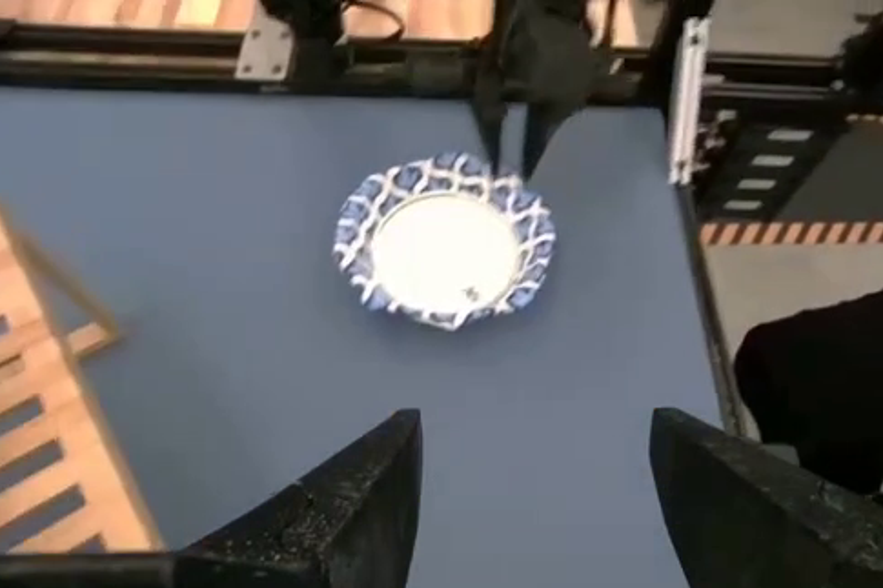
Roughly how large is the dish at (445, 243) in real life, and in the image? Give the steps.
True size: about 18.8 cm
Edge pixels: (342, 211), (546, 265)
Size in pixels = sqrt((546 - 342)^2 + (265 - 211)^2) = 211 px
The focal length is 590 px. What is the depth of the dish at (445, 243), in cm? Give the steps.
Distance = focal length * true size / size in pixels = 590 * 18.8 / 211 = 52.6 cm
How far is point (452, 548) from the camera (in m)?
0.432
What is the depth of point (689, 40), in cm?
58.5
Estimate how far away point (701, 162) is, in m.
0.769
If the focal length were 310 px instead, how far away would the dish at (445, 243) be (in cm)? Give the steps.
Distance = focal length * true size / size in pixels = 310 * 18.8 / 211 = 27.6 cm
